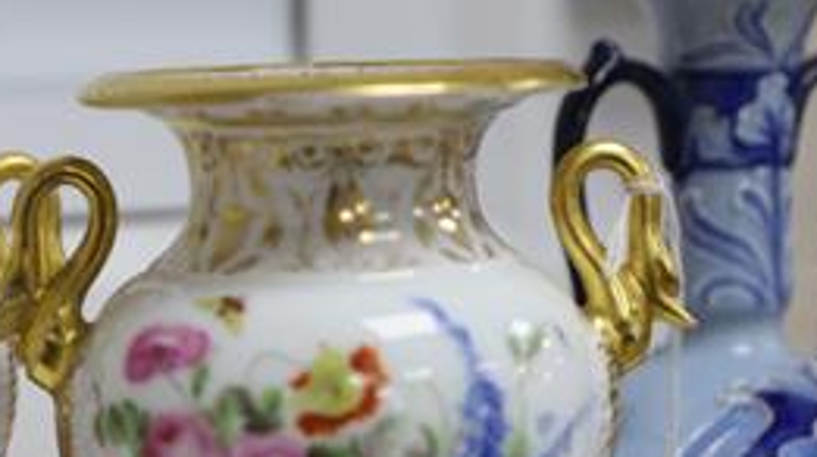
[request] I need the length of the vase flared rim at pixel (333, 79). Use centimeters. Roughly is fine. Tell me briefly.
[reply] Roughly 9cm.
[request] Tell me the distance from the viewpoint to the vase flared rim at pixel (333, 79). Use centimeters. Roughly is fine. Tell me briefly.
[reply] About 80cm from the camera.
